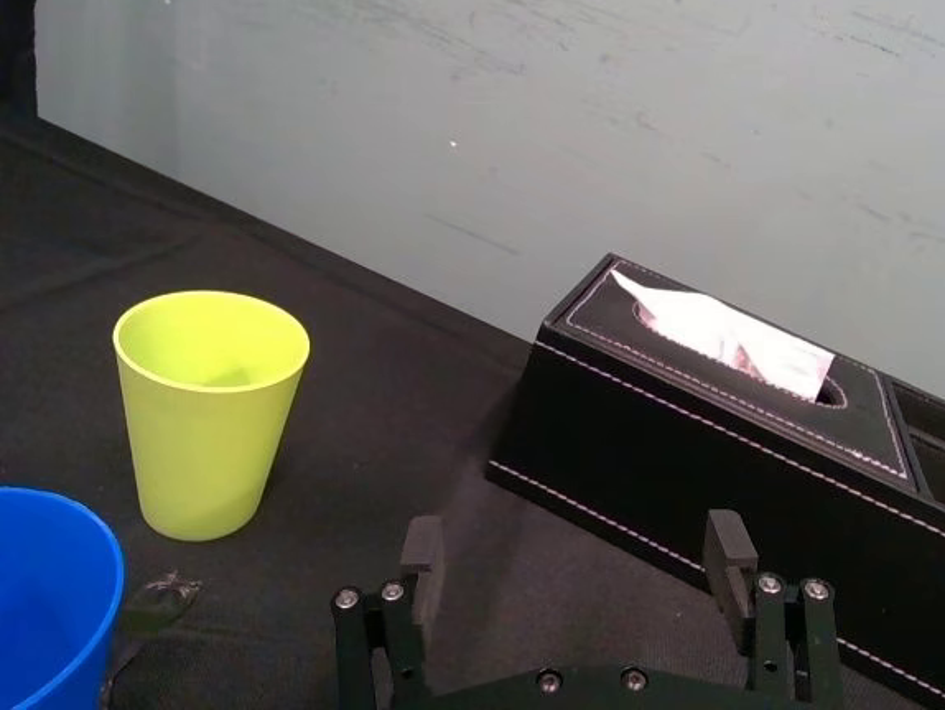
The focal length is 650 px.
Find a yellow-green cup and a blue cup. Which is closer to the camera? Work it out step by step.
Yellow-green cup: at (211, 411), depth ≈ 21.1 cm
Blue cup: at (50, 595), depth ≈ 16.6 cm
Compare the depths: 16.6 < 21.1
Answer: blue cup
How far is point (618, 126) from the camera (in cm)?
64.8
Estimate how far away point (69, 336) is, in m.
0.33
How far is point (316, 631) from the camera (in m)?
0.24
